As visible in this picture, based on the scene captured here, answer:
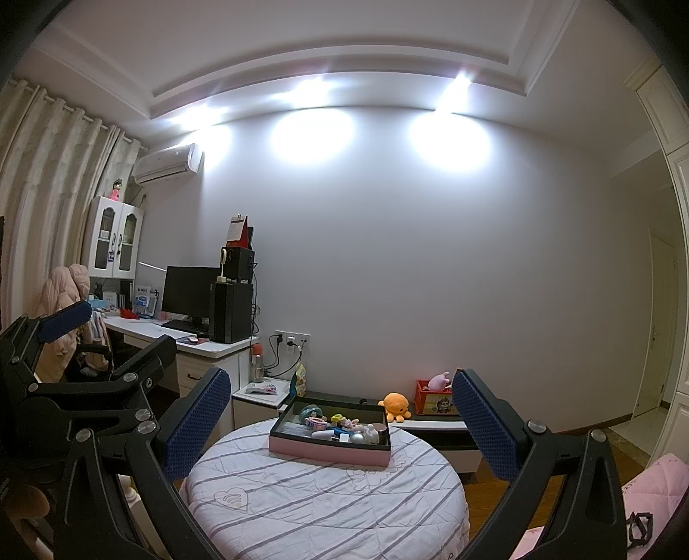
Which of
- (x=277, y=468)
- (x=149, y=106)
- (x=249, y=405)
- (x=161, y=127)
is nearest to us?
(x=277, y=468)

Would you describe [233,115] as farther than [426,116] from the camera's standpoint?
Yes

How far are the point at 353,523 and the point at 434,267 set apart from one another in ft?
5.062

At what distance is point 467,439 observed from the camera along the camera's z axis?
1.214 m

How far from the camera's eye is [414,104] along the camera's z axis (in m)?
1.615

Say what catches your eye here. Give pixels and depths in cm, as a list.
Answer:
- orange plush [396, 405]: 135.2 cm
- red crate [433, 399]: 140.7 cm
- striped bed [327, 504]: 36.9 cm

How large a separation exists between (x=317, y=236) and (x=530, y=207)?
1601 mm

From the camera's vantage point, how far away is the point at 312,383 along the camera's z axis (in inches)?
68.19

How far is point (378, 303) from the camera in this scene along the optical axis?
167.7 centimetres

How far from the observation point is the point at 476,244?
1.588m

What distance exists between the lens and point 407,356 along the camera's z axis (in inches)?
64.85

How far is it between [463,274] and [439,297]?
0.766 ft

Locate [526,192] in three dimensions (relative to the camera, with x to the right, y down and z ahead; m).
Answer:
(1.410, -0.777, 1.522)

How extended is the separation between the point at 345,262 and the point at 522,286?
1.261 m

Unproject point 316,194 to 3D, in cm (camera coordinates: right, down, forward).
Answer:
(-15.5, -70.3, 174.6)

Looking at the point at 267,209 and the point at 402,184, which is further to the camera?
the point at 267,209

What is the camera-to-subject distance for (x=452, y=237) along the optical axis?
1.613m

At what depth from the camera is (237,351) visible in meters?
1.508
